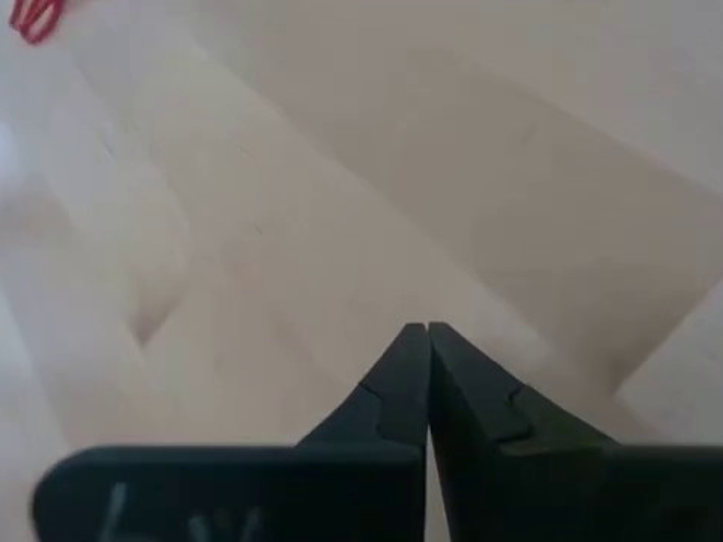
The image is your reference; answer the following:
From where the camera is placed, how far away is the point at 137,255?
7.35 inches

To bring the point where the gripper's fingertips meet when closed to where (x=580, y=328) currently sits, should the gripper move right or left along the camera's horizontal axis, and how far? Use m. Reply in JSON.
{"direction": "right", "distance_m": 0.035}

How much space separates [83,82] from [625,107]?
0.24 metres

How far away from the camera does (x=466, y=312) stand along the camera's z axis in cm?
12.2

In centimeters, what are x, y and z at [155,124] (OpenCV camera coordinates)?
(-8.4, -6.0, 20.2)

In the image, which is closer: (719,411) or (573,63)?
(719,411)

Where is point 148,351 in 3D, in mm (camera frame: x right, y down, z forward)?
(-74, 28, 171)

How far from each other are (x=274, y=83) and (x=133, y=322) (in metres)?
0.10

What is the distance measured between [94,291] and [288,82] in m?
0.11

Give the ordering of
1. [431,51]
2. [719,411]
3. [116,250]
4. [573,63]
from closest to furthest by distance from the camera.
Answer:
[719,411]
[573,63]
[431,51]
[116,250]

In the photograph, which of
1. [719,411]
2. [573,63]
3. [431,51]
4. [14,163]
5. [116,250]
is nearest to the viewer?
[719,411]

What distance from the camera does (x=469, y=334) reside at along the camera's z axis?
0.12 metres

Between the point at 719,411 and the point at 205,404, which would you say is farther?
the point at 205,404

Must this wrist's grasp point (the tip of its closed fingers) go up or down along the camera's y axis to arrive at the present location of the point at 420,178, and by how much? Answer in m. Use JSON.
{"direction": "up", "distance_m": 0.045}

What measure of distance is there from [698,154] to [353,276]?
8.9 centimetres

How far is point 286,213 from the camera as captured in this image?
158 millimetres

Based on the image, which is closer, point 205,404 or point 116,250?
point 205,404

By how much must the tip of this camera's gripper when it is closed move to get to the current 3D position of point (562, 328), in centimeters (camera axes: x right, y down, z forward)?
(3.2, -0.5, 0.2)

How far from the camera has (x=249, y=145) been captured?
0.17 meters

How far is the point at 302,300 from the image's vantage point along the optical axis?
0.481ft

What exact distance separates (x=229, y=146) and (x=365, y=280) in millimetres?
79

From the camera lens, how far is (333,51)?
0.17m

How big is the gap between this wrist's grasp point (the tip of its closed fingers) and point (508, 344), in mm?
22

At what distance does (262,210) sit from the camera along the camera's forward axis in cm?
16.3

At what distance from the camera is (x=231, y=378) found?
152mm

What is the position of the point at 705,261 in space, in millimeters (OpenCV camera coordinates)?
(73, -2, 101)

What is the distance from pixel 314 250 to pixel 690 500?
0.12 meters
